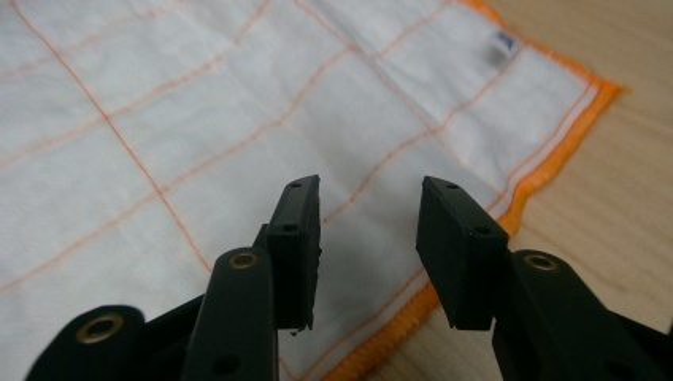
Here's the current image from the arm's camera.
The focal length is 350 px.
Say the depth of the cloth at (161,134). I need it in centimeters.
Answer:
About 13.7 cm.
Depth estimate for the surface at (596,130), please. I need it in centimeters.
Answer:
Its depth is about 14.9 cm.
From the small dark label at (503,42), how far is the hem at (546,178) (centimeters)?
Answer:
It's about 7.8 cm.
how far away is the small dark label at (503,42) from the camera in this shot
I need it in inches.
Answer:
About 6.8 in.
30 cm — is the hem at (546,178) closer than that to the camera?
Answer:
Yes
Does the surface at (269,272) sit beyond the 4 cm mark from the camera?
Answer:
Yes
